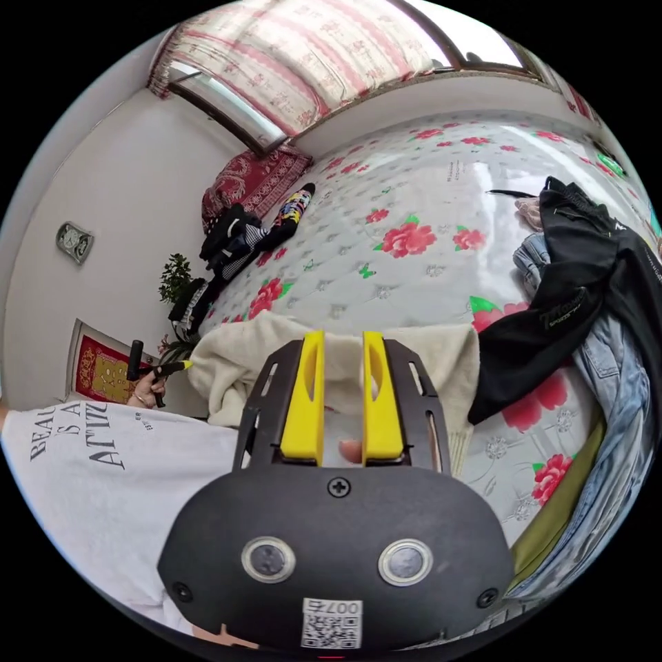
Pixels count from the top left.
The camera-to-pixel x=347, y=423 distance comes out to 34.4 cm.
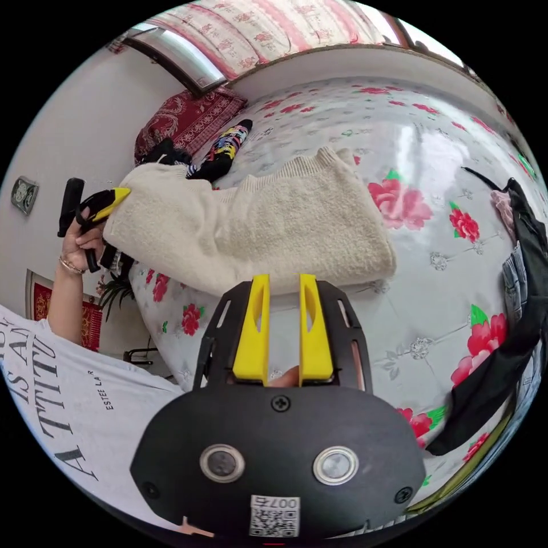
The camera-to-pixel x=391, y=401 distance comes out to 16.6 cm.
